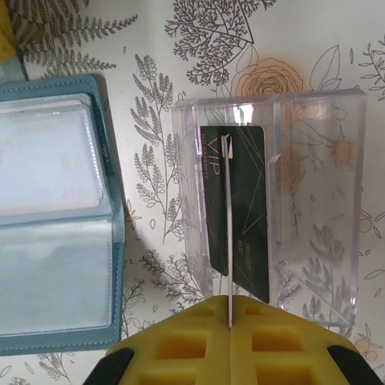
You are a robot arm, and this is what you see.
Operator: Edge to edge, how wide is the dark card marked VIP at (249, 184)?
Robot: 1.2 in
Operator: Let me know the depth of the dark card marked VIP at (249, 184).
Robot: 5.7 in
